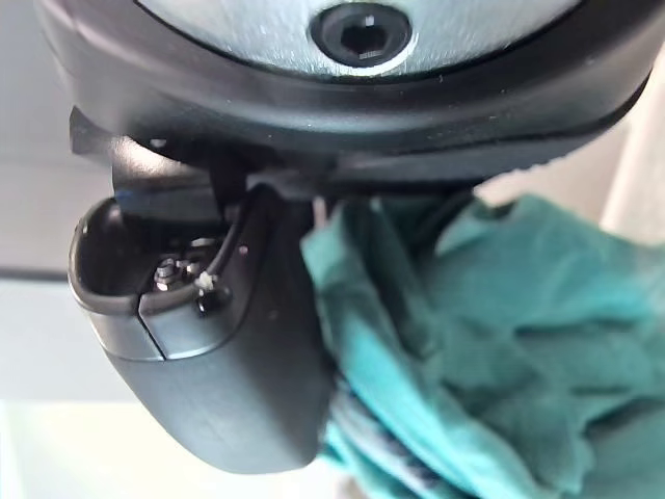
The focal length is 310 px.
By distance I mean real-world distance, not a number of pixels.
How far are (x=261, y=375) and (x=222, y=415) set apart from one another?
1.4 centimetres

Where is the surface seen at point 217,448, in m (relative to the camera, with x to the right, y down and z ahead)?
(-0.030, 0.048, 0.076)

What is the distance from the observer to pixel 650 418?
0.304ft

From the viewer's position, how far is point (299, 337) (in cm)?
7.4

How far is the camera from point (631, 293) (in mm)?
85

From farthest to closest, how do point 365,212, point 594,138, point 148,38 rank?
point 365,212 → point 594,138 → point 148,38

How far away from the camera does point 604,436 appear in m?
0.092

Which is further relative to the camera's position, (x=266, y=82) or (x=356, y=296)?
(x=356, y=296)

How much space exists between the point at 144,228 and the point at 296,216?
3.2cm

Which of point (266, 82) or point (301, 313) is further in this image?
point (301, 313)

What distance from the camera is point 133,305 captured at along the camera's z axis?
53 millimetres

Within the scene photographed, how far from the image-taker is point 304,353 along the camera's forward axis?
0.250 ft

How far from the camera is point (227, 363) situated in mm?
61

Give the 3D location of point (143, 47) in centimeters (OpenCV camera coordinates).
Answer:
(-2.6, -2.7, 4.1)

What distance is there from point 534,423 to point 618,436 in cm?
3.1

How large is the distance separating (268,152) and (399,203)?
40 millimetres

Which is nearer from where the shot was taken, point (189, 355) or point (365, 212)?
point (189, 355)

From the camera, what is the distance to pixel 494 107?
51 millimetres

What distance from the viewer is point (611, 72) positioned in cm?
4.9

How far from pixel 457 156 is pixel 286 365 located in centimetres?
5.8

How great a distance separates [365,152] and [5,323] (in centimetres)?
28.7

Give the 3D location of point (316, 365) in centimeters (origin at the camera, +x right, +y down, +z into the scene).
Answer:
(-0.6, 2.9, 8.1)

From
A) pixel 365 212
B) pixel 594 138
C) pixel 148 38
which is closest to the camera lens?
pixel 148 38
